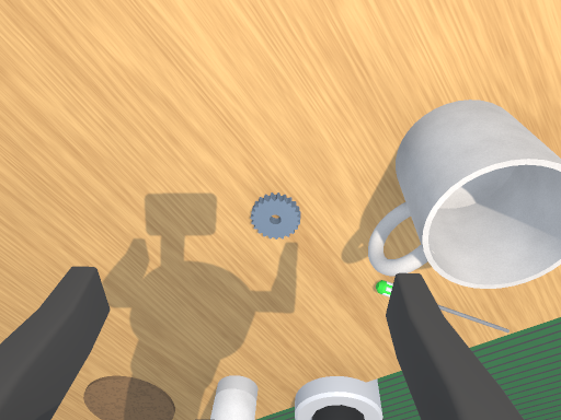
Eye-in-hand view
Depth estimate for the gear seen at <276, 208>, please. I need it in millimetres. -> Roughly 291 mm from the viewpoint.
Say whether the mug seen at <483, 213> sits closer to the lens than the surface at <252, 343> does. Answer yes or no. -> Yes
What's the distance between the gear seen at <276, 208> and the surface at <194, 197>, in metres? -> That's roughly 0.062 m.
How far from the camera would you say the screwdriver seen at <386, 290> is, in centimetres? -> 32.5 cm.
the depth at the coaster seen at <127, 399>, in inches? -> Roughly 17.7 in.
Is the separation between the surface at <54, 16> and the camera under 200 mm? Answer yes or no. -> No
